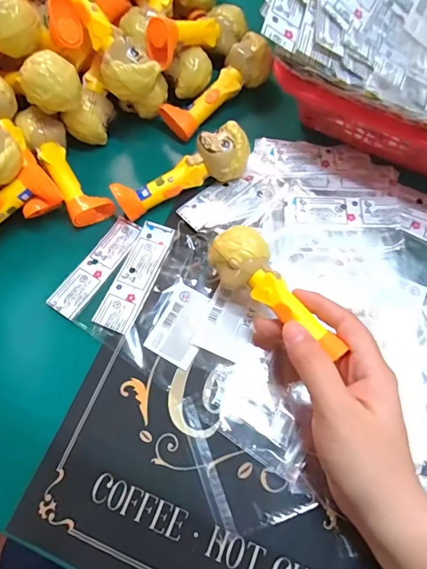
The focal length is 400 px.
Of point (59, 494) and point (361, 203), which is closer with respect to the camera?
point (59, 494)

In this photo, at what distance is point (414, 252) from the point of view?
338 mm

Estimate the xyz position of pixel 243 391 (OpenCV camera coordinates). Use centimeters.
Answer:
(2.2, 8.1, 30.3)

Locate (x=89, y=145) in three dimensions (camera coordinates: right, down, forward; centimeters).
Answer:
(-12.1, -13.6, 38.9)

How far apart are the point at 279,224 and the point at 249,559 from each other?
0.820ft

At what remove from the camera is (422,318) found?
0.316 metres

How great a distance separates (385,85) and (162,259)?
8.68 inches

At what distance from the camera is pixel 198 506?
27.8cm

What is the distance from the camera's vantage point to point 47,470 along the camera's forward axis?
0.290 metres

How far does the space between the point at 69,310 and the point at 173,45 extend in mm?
240

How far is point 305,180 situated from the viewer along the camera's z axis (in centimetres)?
36.2

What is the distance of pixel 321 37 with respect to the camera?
0.290 m

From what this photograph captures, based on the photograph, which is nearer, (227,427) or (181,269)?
(227,427)

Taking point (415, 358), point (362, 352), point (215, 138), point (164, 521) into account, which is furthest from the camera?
point (215, 138)

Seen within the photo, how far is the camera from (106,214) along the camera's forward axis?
1.186ft

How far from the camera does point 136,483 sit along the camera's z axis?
28.6 cm

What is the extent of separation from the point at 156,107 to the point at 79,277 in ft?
0.568

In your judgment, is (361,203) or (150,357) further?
(361,203)

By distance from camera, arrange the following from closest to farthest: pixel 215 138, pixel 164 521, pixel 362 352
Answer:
pixel 362 352 → pixel 164 521 → pixel 215 138

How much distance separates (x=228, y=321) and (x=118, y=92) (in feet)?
0.695

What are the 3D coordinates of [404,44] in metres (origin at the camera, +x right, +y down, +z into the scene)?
(0.149, -0.187, 0.313)

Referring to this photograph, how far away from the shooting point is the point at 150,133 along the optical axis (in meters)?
0.403

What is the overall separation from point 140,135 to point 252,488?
1.090 feet
